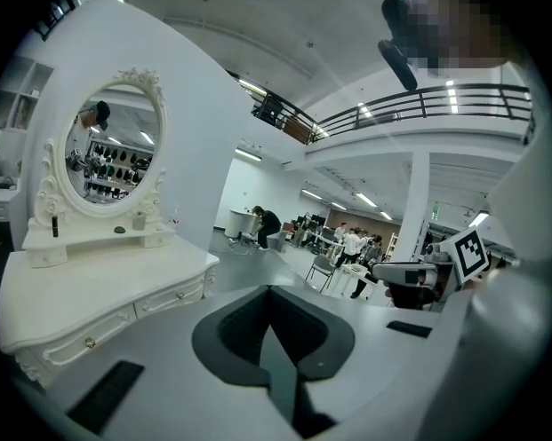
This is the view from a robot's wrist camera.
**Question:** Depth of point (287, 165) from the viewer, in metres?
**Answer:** 4.135 metres from the camera.

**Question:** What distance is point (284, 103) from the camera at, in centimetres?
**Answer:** 268.3 centimetres from the camera.

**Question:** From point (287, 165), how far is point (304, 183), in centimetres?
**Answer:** Straight line: 123.8 centimetres.

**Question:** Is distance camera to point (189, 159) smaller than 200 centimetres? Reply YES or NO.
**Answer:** YES

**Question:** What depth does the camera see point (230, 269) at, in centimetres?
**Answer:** Looks like 208.0 centimetres.

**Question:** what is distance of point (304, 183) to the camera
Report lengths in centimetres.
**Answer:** 507.5 centimetres or so.

